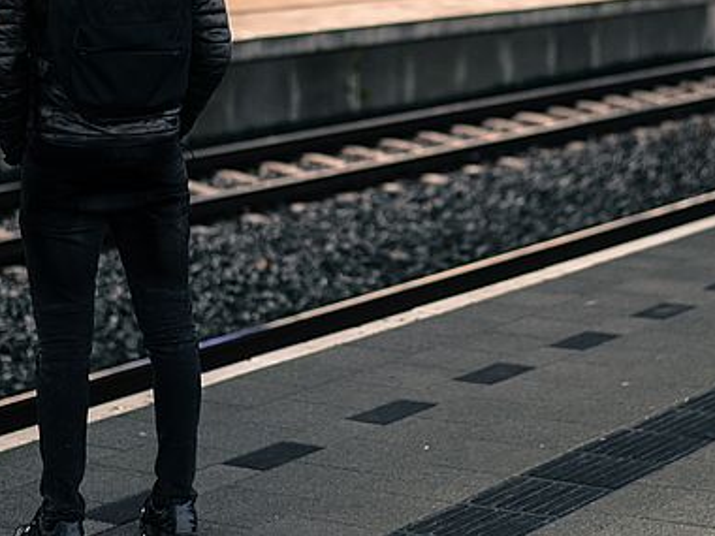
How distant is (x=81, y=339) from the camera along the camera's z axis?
4.94m

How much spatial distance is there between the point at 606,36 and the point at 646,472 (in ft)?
45.5

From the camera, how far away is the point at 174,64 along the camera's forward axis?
472cm

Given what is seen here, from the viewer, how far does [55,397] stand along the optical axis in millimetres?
4936

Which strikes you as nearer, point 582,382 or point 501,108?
point 582,382

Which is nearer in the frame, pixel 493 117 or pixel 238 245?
pixel 238 245

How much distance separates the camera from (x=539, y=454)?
581 centimetres

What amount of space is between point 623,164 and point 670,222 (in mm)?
3991

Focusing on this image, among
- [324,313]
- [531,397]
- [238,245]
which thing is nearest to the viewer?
[531,397]

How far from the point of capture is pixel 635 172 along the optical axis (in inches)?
532

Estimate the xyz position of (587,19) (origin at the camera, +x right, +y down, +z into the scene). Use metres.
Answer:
(1.96, -2.11, 18.73)

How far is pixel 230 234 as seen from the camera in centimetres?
1098

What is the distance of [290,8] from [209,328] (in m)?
9.50

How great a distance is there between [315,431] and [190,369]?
1.14 meters

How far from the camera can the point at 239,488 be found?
5.56 m

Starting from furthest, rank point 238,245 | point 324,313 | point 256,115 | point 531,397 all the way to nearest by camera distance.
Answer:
point 256,115
point 238,245
point 324,313
point 531,397

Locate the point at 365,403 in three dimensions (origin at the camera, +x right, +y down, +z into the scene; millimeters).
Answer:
(25, 389, 6418)

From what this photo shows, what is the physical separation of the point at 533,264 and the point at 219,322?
1.34 m

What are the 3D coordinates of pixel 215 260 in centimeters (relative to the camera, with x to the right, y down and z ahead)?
(-66, -4, 1036)

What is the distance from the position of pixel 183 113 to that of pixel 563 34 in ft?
45.1

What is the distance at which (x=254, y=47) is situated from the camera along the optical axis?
14.8 metres

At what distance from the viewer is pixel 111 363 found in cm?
839
